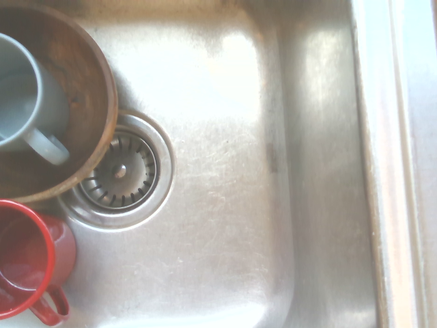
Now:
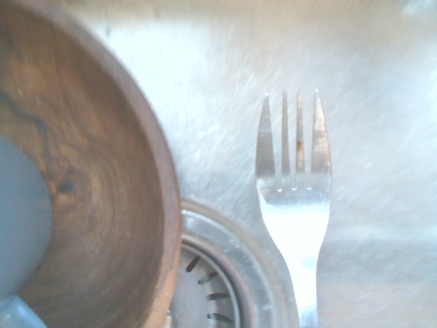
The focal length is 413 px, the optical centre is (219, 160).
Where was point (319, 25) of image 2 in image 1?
[185, 24]
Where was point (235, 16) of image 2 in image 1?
[149, 21]
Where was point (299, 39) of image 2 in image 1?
[176, 31]
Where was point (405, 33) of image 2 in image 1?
[221, 28]
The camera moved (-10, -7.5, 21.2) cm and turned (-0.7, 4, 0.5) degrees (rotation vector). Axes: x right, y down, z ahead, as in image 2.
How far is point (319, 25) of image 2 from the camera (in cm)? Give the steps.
Same point in image 1: (185, 24)
Lens distortion: small
Corrected for the turn = (185, 24) rotated by (0.7, -4, -0.5) degrees = (154, 18)
Shift in x = 154 - 319 = -165 px
Pixels from centre = 154 - 219 = -65 px
Depth = (focal length * move right - pixels from centre * move ahead) / shift = (413 * (-10) - (-65) * 21.2) / (-165) = (-4130 - (-1378)) / (-165) = -2752 / (-165) = 16.7 cm
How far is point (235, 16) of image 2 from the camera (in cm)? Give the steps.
Same point in image 1: (149, 21)
Lens distortion: small
Corrected for the turn = (149, 21) rotated by (0.7, -4, -0.5) degrees = (117, 14)
Shift in x = 117 - 235 = -118 px
Pixels from centre = 117 - 219 = -102 px
Depth = (focal length * move right - pixels from centre * move ahead) / shift = (413 * (-10) - (-102) * 21.2) / (-118) = (-4130 - (-2162.4)) / (-118) = -1967.6 / (-118) = 16.7 cm
